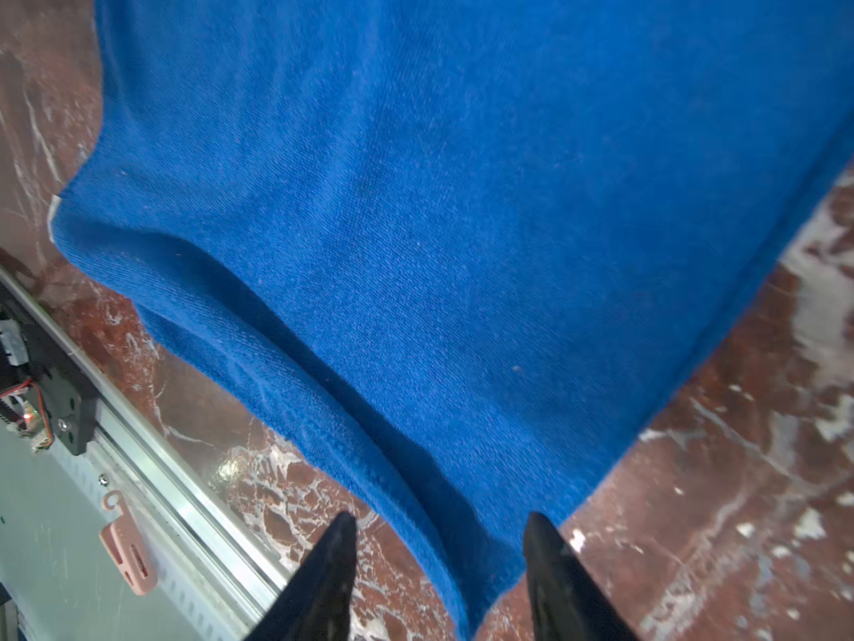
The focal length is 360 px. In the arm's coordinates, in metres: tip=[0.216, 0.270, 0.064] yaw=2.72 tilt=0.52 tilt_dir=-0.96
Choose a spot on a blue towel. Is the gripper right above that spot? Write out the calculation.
Blue towel: at (447, 219)
Where the gripper would land: (488, 437)
Error right in the image ≈ -0.017 m
Error up in the image ≈ 0.075 m
Image right, in the arm's axes = (cos(yaw), sin(yaw)) = (cos(2.72), sin(2.72)) = (-0.912, 0.409)
Image up, in the arm's axes = (-sin(yaw), cos(yaw)) = (-0.409, -0.912)
Move = error right * image right + error up * image up = -0.017 * (-0.912, 0.409) + 0.075 * (-0.409, -0.912) = (-0.015, -0.075) m
Target = tip + move = (0.216, 0.270) + (-0.015, -0.075) = (0.201, 0.195) m
Distance to move = sqrt((-0.015)^2 + (-0.075)^2) = 0.076 m
Lined up (within 0.02 m)? 0.076 >= 0.02, so no
